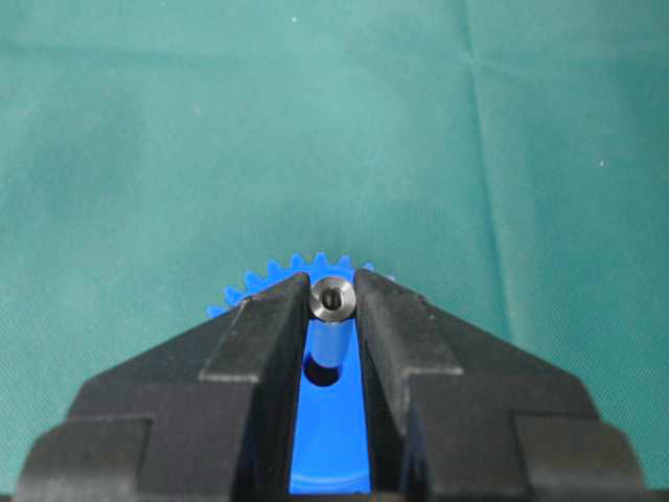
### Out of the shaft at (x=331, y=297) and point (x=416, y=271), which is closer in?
The shaft at (x=331, y=297).

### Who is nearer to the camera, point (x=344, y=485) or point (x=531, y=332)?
Point (x=344, y=485).

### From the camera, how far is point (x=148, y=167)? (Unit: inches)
~10.6 inches.

